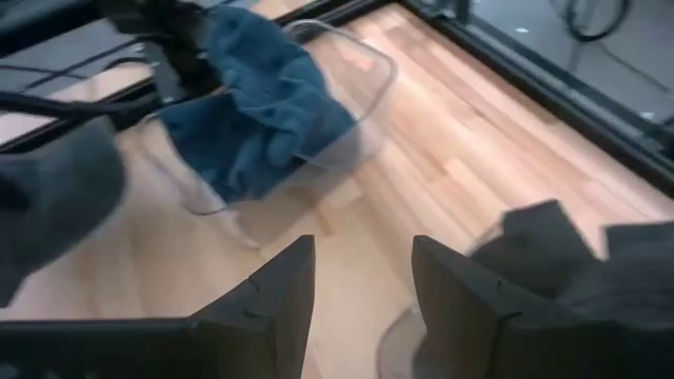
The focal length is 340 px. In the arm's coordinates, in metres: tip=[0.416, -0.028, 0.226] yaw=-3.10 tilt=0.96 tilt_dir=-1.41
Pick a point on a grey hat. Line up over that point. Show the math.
Grey hat: at (61, 180)
Where the gripper would land: (392, 358)
Error right in the image ≈ -0.286 m
Error up in the image ≈ 0.136 m
Image right, in the arm's axes = (cos(yaw), sin(yaw)) = (cos(-3.10), sin(-3.10)) = (-0.999, -0.042)
Image up, in the arm's axes = (-sin(yaw), cos(yaw)) = (0.042, -0.999)
Move = error right * image right + error up * image up = -0.286 * (-0.999, -0.042) + 0.136 * (0.042, -0.999) = (0.291, -0.124) m
Goal = tip + move = (0.416, -0.028) + (0.291, -0.124) = (0.707, -0.152) m
Distance to move = sqrt(0.291^2 + (-0.124)^2) = 0.316 m
Already lined up (within 0.02 m)? 0.316 >= 0.02, so no
